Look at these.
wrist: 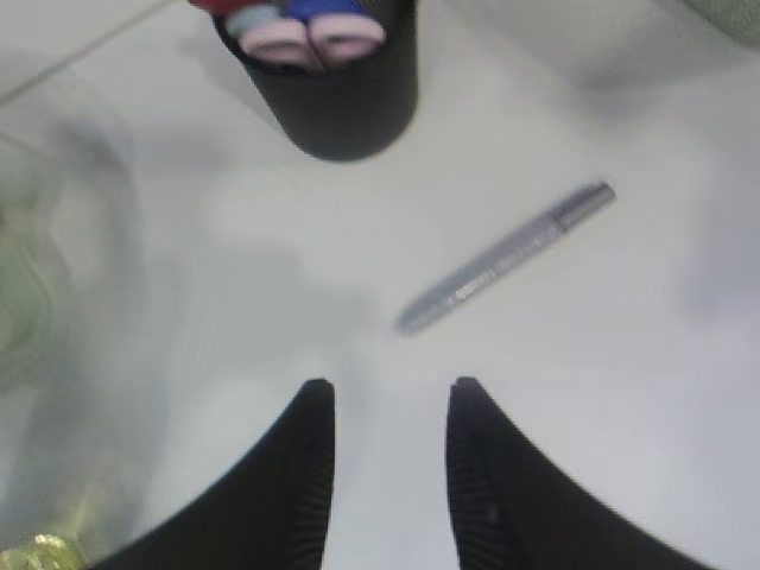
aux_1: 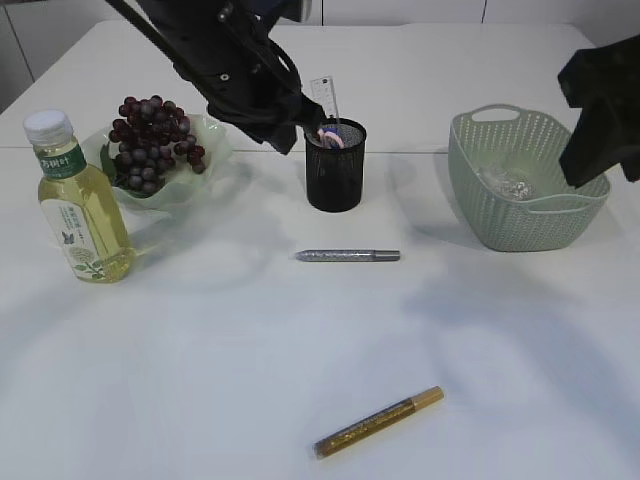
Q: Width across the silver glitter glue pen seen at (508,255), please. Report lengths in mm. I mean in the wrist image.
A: About 17 millimetres
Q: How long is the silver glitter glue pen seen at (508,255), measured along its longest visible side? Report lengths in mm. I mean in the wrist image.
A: About 131 millimetres
